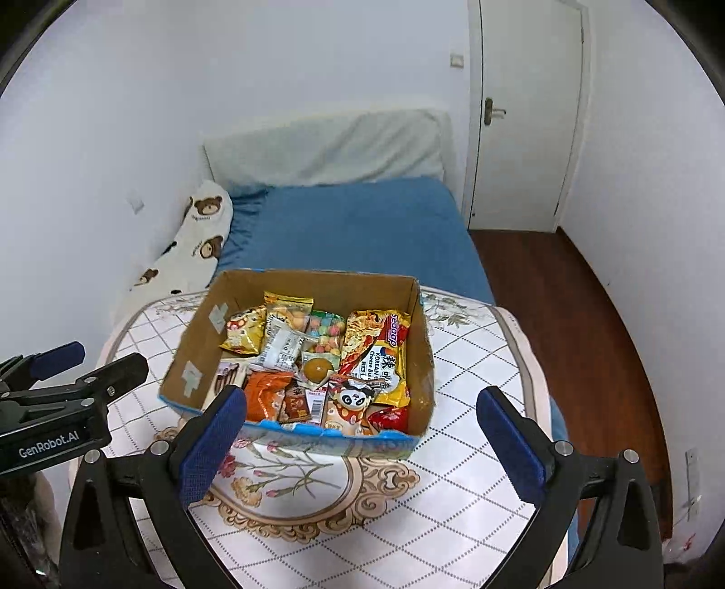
Which has the larger distance to the camera, the surface at (401,524) or the blue cover at (354,231)? the blue cover at (354,231)
Which has the larger distance to the camera, the panda pack at (351,406) or the large noodle pack at (376,349)? the large noodle pack
Which has the larger distance to the camera, the round jelly cup at (316,368) or the orange pack at (265,392)? the round jelly cup
